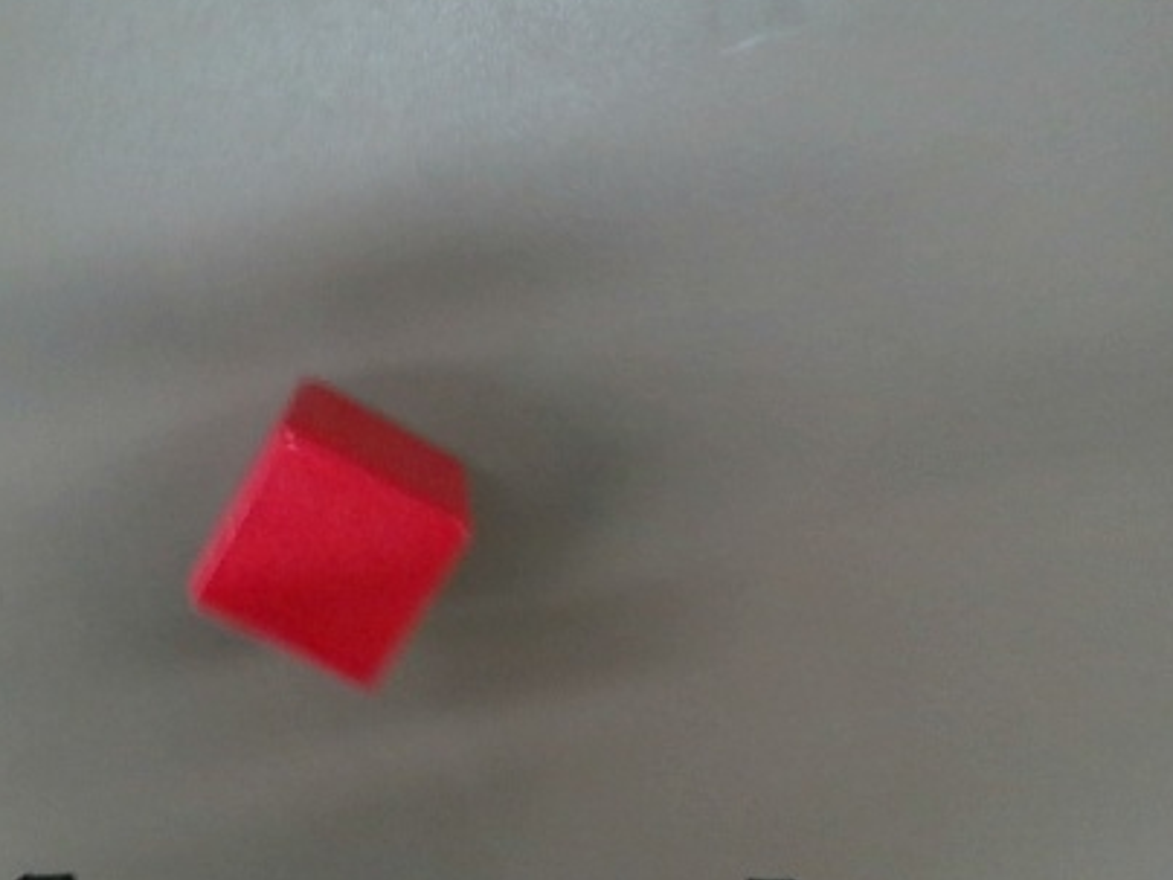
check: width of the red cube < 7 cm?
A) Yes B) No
A) Yes
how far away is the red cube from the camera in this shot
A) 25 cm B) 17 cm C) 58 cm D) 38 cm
A) 25 cm
